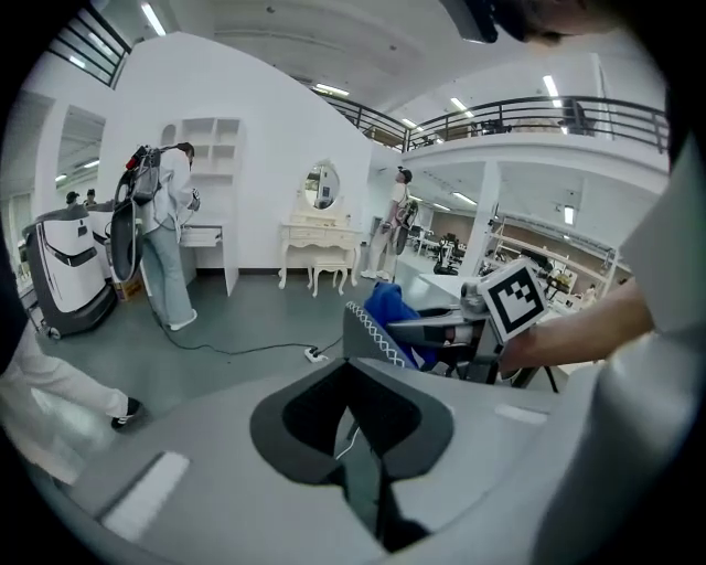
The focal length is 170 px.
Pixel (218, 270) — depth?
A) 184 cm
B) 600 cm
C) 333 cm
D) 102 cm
A
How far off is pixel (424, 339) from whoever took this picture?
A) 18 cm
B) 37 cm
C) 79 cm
A
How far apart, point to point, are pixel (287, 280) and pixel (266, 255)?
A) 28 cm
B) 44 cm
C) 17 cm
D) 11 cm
B
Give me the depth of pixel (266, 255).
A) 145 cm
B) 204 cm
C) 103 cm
B
